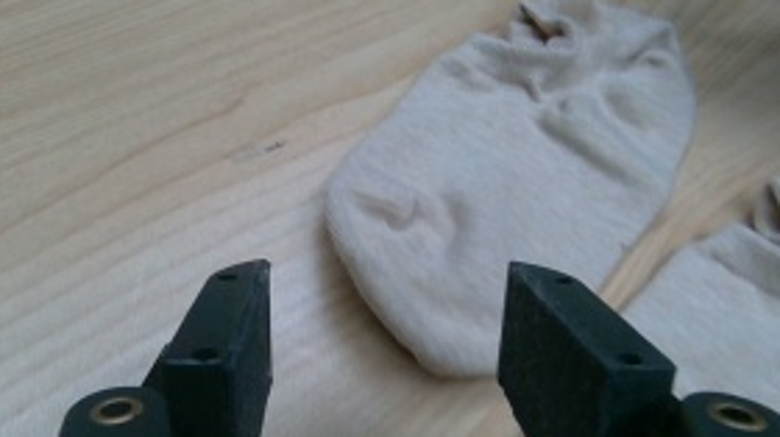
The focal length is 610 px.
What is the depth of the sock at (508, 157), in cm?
19.6
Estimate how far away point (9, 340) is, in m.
0.136
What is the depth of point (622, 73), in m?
0.218
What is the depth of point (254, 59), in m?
0.198
